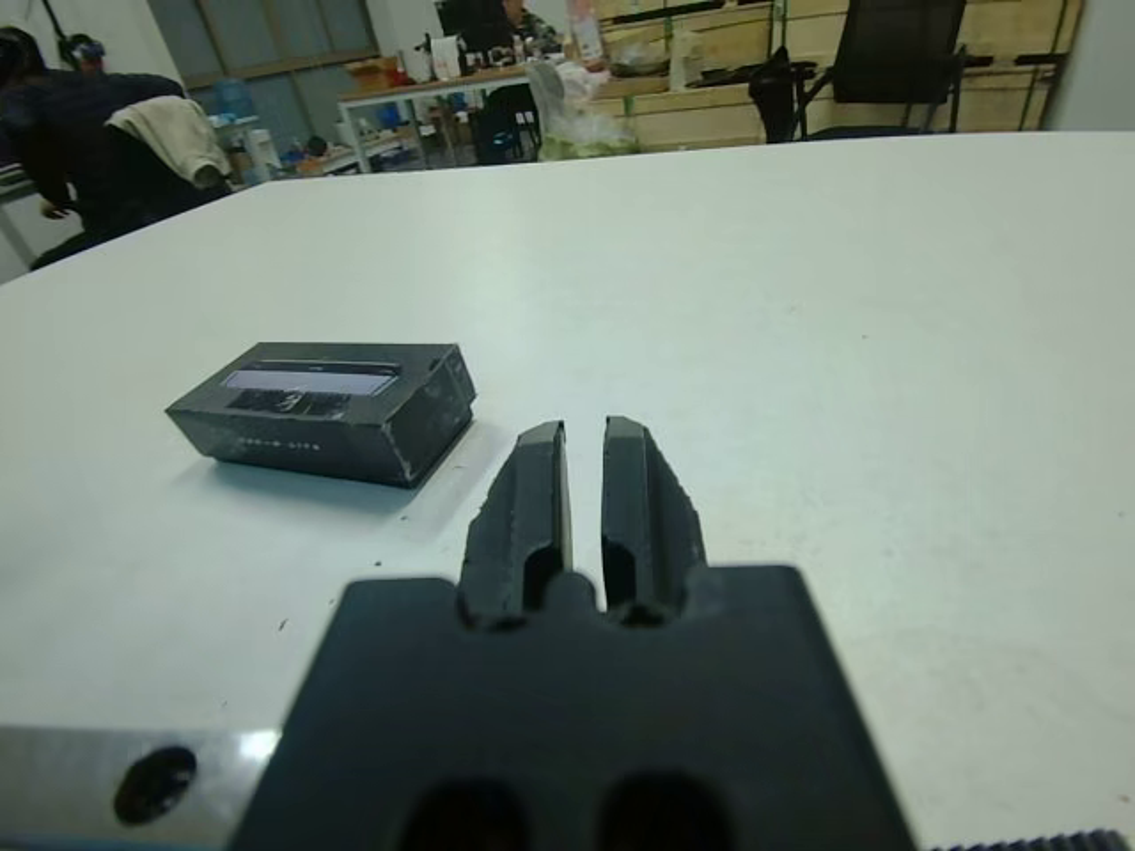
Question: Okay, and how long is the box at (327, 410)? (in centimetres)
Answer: ~12.8 centimetres

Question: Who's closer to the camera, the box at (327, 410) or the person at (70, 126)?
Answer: the box

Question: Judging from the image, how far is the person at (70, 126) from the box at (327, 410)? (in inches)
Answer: ~82.8 inches

